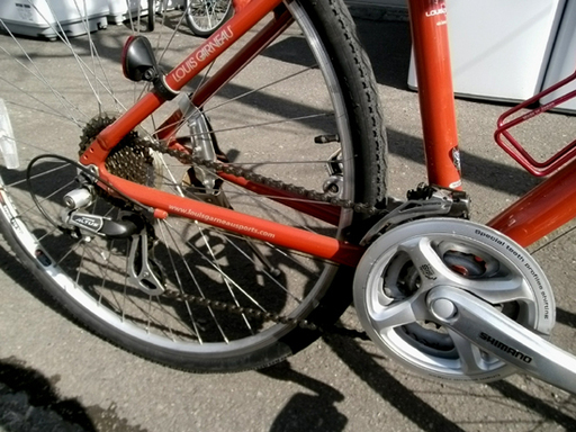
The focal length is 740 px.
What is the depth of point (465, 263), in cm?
73.0
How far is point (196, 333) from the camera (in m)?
0.959
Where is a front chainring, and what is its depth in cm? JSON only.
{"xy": [457, 268], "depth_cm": 73.3}
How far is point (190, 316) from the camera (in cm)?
97.7
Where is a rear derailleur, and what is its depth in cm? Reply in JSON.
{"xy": [117, 231], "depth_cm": 85.0}
